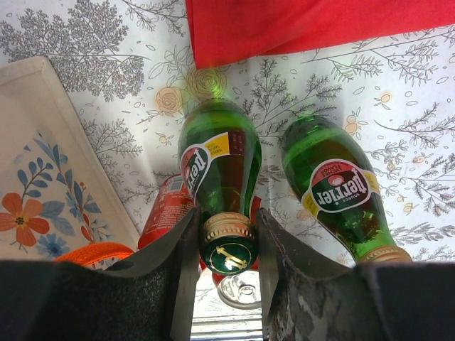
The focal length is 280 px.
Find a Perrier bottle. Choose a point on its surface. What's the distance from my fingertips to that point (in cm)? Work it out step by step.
Where the fingertips would meet: at (228, 208), depth ~ 14.9 cm
Perrier bottle: at (220, 155), depth ~ 16.9 cm
Ahead = object depth - fingertip depth = 16.9 - 14.9 = 2.0 cm
Right of the fingertips ~ -0.5 cm
Down from the fingertips ~ -2.9 cm
Total distance = sqrt(ahead**2 + right**2 + down**2) = sqrt(2.0**2 + (-0.5)**2 + (-2.9)**2) = 3.6 cm
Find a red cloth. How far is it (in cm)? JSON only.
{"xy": [232, 31], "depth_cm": 23.7}
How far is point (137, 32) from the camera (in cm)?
25.0
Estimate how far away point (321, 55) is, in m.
0.259
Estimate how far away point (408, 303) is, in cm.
3.1
